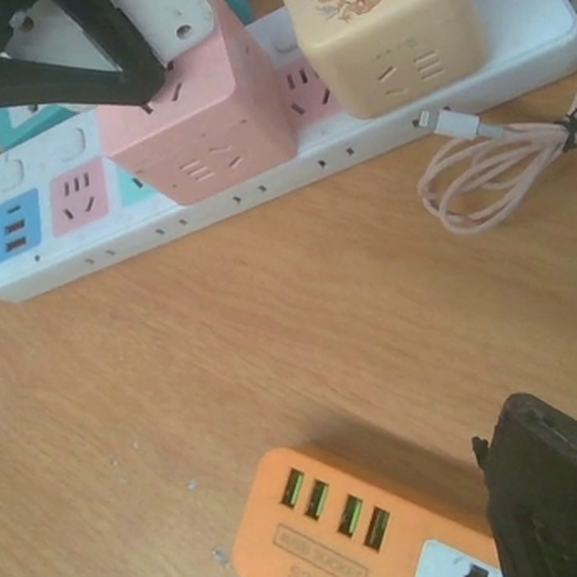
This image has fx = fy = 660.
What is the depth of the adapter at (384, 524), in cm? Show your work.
Real size ~ 7.5 cm
Edges: (241, 524), (463, 524)
Apparent size = 463 - 241 = 222 px
Distance = focal length * real size / apparent size = 660 * 7.5 / 222 = 22.3 cm
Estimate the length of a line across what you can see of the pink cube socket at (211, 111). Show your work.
Real size ~ 7.3 cm
Edges: (151, 185), (262, 51)
Apparent size = sqrt((262 - 151)**2 + (185 - 51)**2) = 174 px
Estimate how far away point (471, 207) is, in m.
0.263
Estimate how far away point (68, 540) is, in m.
0.302
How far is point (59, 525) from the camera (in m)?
0.307
